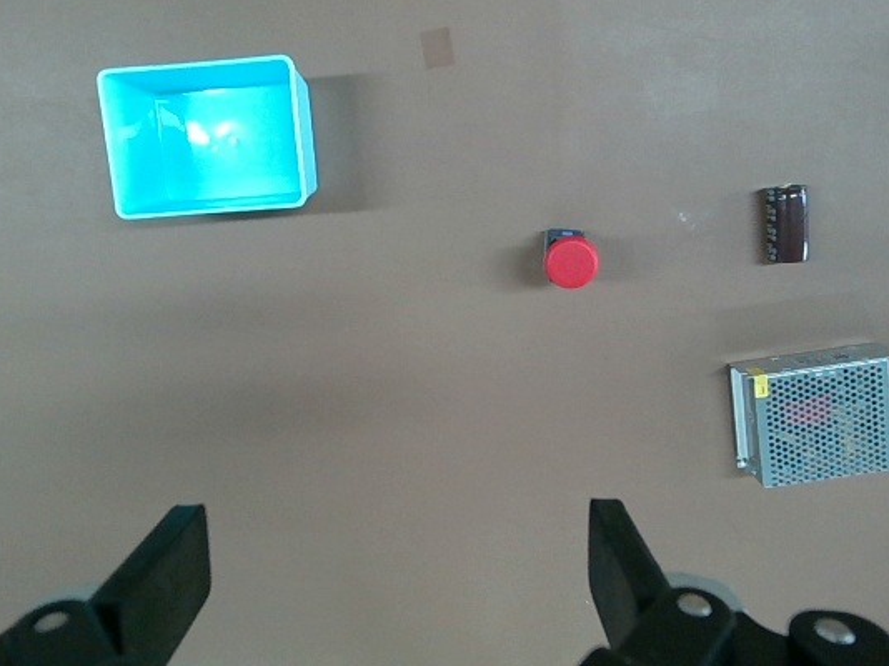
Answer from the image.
- To get the tool pointing straight at the red button, which way do I go and by how much? I need it in cm.
- right: 10.4 centimeters / up: 4.6 centimeters
- how much further does the gripper need to advance to be level with the red button
I need it in cm.
- 31.0 centimeters
